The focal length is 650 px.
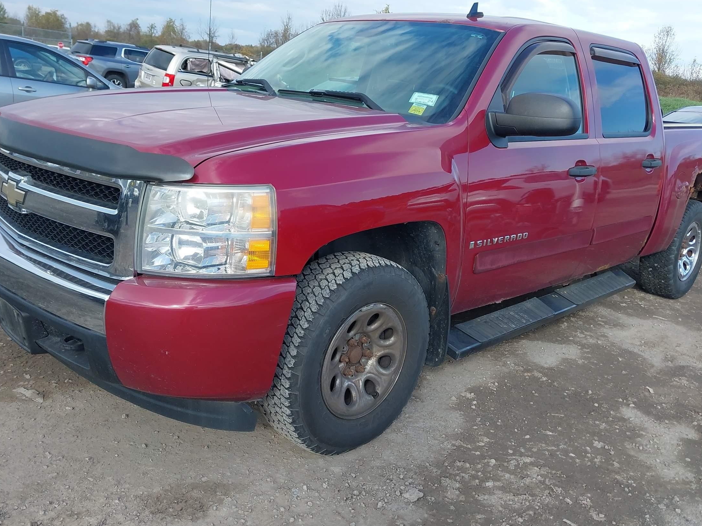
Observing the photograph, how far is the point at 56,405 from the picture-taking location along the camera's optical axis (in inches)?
114

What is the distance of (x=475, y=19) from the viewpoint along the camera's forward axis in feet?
11.5

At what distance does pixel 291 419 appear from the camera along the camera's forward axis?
2459 millimetres

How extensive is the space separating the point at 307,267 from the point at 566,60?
7.07ft

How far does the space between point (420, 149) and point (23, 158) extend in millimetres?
1555

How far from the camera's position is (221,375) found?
7.33ft

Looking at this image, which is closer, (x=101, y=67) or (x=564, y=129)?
(x=564, y=129)

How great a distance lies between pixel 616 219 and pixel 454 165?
169 cm

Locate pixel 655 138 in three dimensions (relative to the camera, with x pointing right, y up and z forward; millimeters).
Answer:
(2027, 831, 4328)

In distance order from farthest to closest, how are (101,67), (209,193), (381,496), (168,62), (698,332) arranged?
(101,67), (168,62), (698,332), (381,496), (209,193)

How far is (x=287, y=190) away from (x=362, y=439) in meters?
1.18

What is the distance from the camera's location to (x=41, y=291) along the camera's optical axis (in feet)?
7.66

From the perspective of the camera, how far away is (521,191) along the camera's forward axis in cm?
319

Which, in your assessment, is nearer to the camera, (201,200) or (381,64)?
(201,200)

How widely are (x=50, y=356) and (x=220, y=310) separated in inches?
61.7

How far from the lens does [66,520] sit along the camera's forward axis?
7.31 feet

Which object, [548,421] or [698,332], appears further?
[698,332]

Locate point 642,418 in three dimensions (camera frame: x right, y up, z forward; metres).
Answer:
(1.52, -0.81, 3.42)

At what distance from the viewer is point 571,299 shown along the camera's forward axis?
14.0 feet

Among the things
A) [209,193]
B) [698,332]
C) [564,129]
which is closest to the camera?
[209,193]

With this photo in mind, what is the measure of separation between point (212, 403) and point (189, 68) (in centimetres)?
1092

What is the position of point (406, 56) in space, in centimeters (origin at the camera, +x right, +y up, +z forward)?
(28, 106, 330)

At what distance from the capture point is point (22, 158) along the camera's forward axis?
2.48 meters
